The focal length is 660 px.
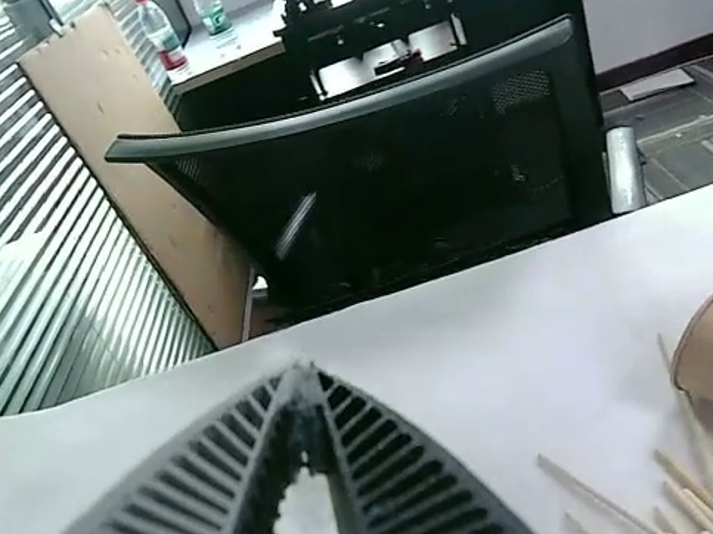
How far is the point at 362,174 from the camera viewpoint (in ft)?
2.16

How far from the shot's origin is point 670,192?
1.83 meters

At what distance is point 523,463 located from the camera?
43.7 cm

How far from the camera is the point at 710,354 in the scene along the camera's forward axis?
0.39 m

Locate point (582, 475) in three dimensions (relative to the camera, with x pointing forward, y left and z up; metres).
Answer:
(0.416, -0.139, -0.128)

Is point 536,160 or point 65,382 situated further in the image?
point 65,382

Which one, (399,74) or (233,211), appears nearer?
(233,211)

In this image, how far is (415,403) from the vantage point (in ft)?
1.68

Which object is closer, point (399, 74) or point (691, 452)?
point (691, 452)

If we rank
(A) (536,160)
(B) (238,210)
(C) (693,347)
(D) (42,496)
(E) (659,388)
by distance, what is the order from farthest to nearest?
(B) (238,210) → (A) (536,160) → (D) (42,496) → (E) (659,388) → (C) (693,347)

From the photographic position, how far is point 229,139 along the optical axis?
1.964ft

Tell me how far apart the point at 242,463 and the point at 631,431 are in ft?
1.27

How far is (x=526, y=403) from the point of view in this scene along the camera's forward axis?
1.561 ft

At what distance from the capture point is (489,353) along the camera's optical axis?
1.730 ft

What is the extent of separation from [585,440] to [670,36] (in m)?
2.24

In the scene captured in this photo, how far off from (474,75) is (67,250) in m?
0.76

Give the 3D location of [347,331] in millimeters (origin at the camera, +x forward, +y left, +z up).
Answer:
(612, 8, -59)

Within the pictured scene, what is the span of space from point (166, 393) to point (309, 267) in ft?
0.90

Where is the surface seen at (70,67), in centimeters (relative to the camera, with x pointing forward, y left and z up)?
(118.1, 51.3, 35.8)

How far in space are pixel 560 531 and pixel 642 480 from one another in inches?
2.31

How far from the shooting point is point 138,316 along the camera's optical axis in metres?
1.21

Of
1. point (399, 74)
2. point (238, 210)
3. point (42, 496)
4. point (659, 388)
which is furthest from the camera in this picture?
point (399, 74)

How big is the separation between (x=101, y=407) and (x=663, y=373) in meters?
0.50
